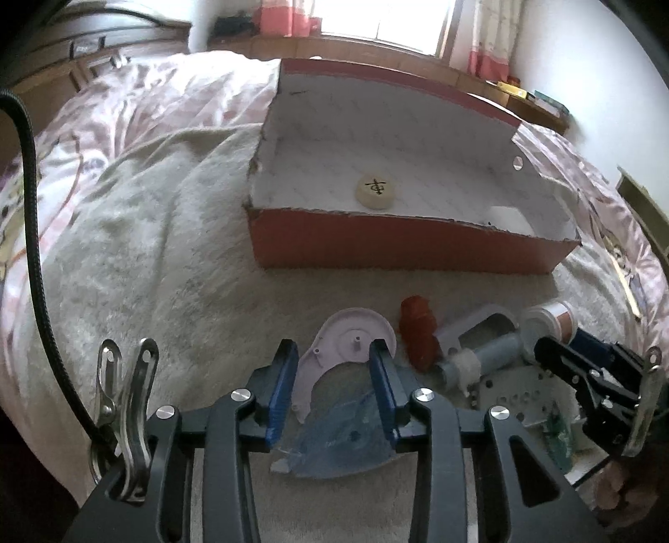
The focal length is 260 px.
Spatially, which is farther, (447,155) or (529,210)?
(447,155)

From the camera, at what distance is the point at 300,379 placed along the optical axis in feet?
0.401

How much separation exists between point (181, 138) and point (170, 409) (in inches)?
10.94

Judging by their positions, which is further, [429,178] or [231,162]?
[429,178]

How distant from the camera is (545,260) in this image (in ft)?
0.550

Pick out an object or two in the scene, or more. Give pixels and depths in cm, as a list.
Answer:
- lilac plastic cover (349, 355): 13.2 cm
- fleece blanket (167, 272): 13.6 cm

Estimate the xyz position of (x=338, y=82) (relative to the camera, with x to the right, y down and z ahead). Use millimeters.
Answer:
(4, -187, 189)

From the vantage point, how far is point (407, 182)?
219 millimetres

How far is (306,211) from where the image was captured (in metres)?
0.117

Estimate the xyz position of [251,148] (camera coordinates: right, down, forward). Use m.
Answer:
(-0.083, -0.133, 0.223)

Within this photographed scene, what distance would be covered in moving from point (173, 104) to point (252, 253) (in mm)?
430

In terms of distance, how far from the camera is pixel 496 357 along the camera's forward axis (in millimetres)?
121

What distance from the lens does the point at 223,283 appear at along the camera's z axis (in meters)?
0.143

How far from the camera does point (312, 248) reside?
141mm

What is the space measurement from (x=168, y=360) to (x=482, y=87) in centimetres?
285.2

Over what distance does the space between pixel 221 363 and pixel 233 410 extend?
0.191 feet

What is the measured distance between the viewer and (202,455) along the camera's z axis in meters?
0.092

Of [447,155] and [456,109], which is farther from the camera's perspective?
[447,155]
